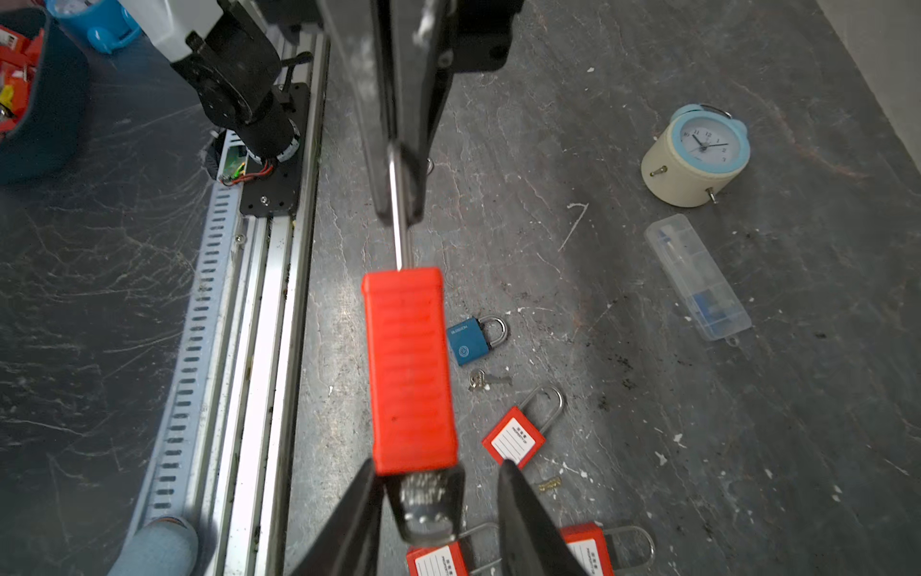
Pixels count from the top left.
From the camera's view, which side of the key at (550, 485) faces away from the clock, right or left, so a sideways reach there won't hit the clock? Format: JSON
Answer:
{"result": "left"}
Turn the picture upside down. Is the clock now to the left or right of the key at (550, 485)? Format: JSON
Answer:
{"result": "left"}
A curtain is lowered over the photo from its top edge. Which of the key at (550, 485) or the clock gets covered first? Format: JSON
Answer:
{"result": "the clock"}
